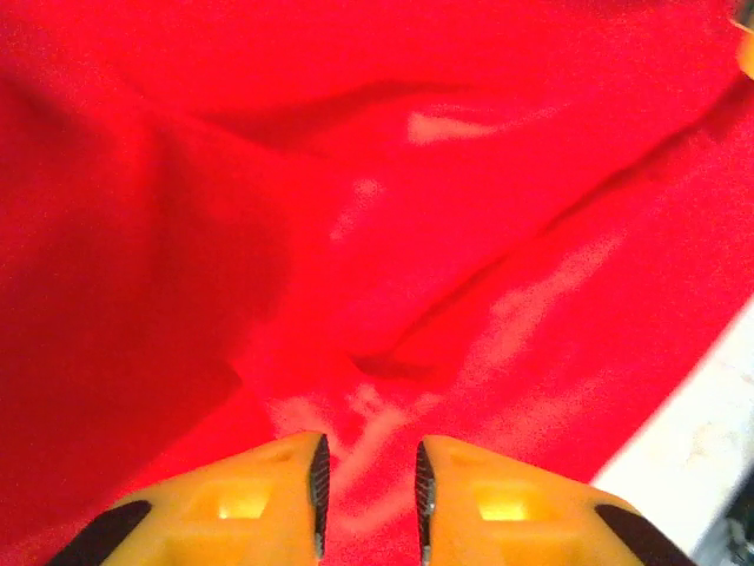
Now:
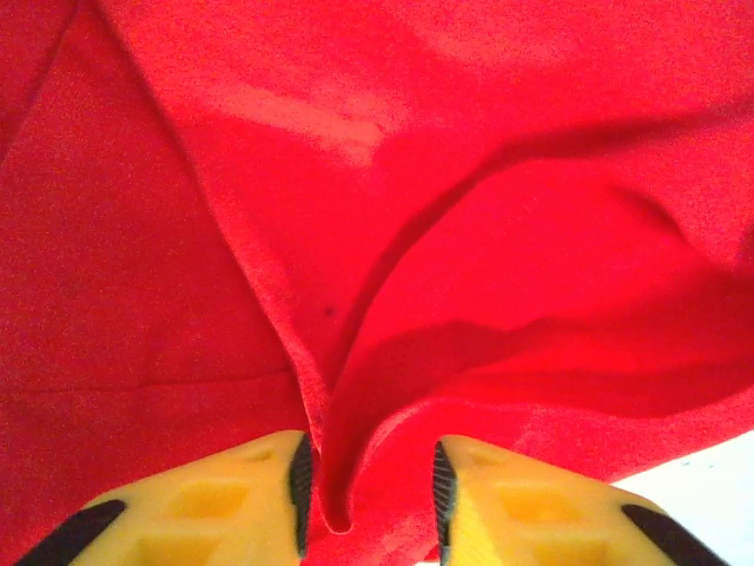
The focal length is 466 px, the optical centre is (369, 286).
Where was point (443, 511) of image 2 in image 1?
on the gripper
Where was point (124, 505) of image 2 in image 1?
on the gripper
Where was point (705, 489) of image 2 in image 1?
out of view
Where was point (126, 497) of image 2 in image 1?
on the gripper
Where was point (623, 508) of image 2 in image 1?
on the gripper
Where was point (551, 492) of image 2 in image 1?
on the gripper
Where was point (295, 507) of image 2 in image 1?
on the gripper
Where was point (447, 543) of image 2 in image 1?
on the gripper
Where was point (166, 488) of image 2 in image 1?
on the gripper
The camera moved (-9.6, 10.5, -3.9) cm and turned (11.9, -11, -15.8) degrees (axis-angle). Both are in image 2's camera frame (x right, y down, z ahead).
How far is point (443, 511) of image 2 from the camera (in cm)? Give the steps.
Match in image 1: it moves with the camera, so can't triangulate
Depth by eye ~ 9.0 cm
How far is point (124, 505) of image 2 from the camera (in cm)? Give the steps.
Match in image 1: it moves with the camera, so can't triangulate
Depth by eye ~ 6.4 cm
